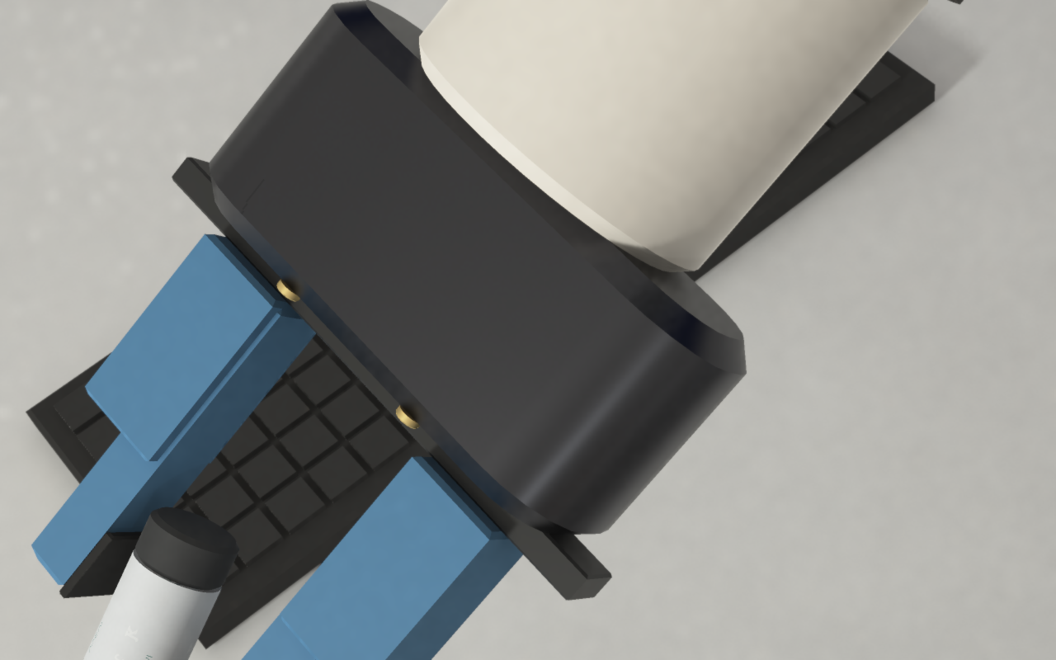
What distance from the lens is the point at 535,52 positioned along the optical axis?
0.31 m

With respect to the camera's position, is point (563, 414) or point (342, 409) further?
point (342, 409)

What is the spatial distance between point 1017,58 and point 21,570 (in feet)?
1.45

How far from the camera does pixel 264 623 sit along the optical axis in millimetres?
672

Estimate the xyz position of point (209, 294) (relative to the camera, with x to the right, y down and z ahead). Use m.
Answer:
(-0.060, -0.007, 0.354)

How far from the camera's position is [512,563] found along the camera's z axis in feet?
1.13

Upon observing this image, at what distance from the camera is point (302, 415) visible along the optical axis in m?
0.70

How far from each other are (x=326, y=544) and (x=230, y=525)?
1.43 inches

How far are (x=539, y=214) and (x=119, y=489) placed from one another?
0.346 feet

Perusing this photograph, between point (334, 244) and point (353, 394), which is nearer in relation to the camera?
point (334, 244)

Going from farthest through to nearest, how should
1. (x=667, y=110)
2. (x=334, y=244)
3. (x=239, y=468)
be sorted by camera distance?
(x=239, y=468), (x=334, y=244), (x=667, y=110)

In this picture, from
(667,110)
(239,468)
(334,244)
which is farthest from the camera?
(239,468)

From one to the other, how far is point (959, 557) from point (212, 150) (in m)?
0.36

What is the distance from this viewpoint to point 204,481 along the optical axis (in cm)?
69.0

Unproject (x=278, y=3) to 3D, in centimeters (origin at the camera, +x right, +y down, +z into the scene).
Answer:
(-11.4, -14.9, 85.6)

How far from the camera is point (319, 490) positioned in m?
0.68

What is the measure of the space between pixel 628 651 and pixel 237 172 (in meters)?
0.34

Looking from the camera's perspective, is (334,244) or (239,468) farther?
(239,468)

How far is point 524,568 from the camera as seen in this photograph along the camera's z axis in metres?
0.67

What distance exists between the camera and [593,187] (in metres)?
0.31

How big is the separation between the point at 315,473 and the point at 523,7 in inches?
15.65

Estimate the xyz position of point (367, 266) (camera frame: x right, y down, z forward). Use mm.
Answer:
(-28, -11, 329)

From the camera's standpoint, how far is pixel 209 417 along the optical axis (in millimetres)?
359
